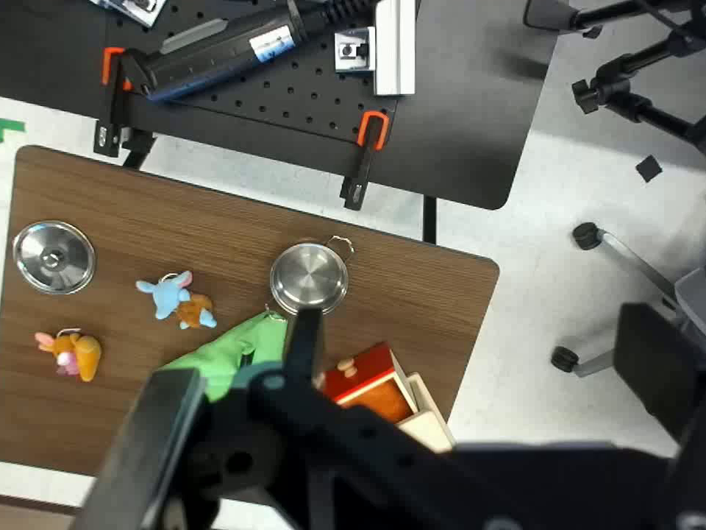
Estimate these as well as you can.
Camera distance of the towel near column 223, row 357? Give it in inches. ~28.2 inches
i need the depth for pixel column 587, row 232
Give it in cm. ~132.7 centimetres
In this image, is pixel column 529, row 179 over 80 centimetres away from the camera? yes
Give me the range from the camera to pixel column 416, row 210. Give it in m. ~1.307 metres
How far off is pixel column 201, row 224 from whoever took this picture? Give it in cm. ~70.2 centimetres
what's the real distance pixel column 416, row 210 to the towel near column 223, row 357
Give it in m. ~0.719 metres
